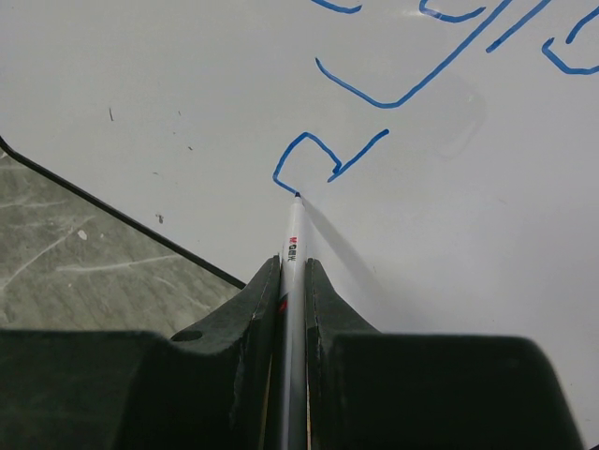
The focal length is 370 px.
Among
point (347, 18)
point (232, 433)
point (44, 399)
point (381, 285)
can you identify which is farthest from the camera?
point (381, 285)

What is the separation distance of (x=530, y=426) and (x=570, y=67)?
155 millimetres

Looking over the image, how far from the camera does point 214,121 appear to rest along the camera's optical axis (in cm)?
18.4

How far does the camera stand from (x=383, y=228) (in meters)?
0.185

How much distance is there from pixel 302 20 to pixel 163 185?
0.116 m

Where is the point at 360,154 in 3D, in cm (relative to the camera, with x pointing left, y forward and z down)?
(-2.5, 17.2, -3.2)

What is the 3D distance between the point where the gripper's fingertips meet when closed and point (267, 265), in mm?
15

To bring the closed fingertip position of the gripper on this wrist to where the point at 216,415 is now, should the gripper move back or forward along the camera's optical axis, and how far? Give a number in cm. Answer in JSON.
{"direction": "back", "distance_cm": 9.1}

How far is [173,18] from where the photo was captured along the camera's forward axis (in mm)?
167

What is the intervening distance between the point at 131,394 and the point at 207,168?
174mm

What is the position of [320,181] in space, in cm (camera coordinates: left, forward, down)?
(-0.7, 18.3, -2.0)

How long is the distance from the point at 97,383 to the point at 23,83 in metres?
0.240

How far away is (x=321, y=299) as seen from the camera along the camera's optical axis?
0.103 meters

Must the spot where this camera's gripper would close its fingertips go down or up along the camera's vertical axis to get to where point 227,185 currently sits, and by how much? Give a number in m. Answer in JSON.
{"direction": "up", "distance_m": 0.039}

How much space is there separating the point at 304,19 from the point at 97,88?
4.62 inches

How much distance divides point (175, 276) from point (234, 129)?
0.130m

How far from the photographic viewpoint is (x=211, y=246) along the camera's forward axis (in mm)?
219

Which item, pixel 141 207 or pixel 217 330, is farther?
pixel 141 207

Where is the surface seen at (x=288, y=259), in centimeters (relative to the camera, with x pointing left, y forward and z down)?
(0.7, 14.4, 1.4)

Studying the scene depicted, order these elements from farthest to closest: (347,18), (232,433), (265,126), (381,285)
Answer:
(381,285) → (265,126) → (347,18) → (232,433)

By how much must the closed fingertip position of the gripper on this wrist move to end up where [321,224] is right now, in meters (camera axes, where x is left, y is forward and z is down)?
(-0.013, 0.044, -0.018)

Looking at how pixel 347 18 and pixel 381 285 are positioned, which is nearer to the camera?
pixel 347 18

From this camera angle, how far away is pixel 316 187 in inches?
7.29

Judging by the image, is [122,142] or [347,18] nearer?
[347,18]

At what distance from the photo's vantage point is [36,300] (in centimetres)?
27.4

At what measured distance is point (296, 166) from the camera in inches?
7.21

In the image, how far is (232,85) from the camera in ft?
0.571
